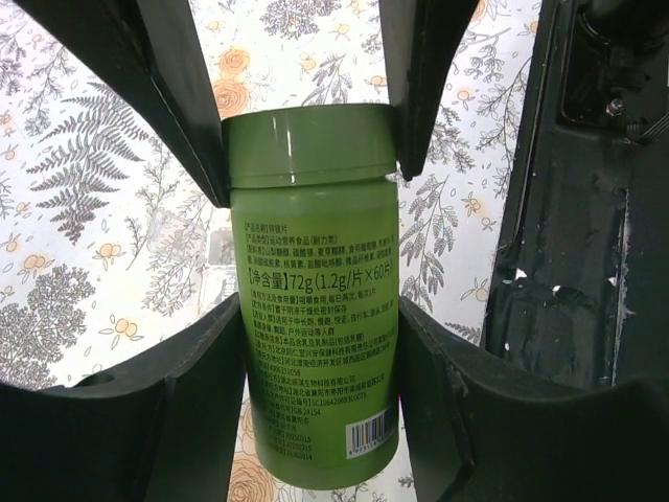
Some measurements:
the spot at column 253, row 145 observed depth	10.0 cm
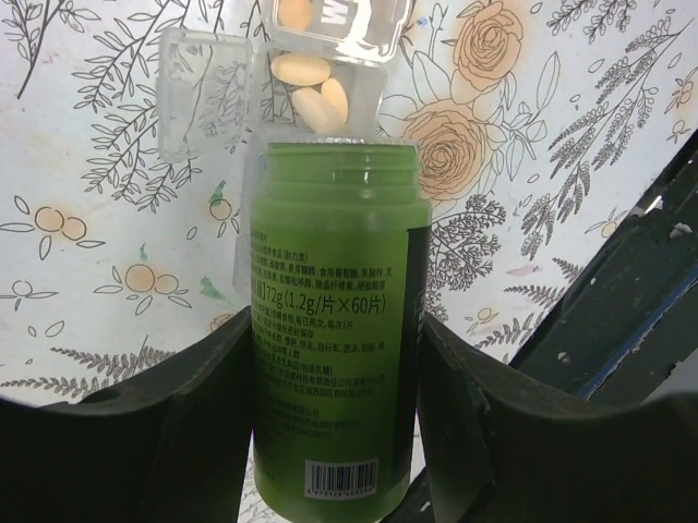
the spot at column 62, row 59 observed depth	12.6 cm
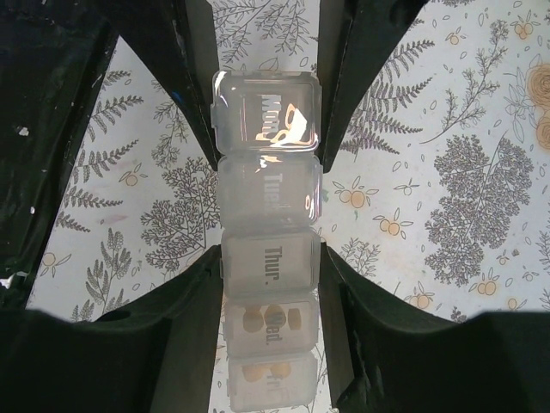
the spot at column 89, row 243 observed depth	22.2 cm
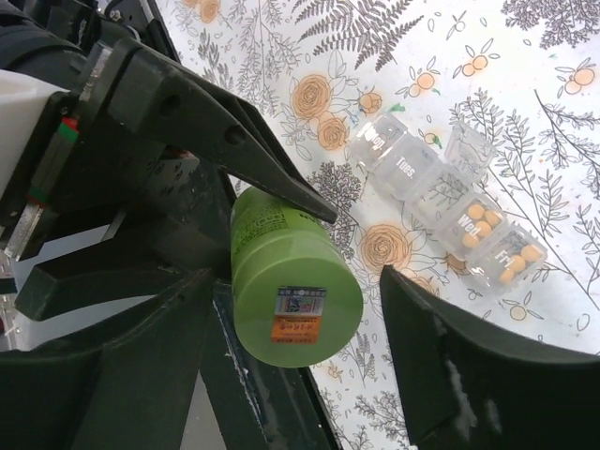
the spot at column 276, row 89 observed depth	34.1 cm
